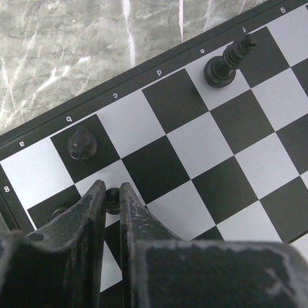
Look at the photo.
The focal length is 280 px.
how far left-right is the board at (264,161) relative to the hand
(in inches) Close to 4 inches right.
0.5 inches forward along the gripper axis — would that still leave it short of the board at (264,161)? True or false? true
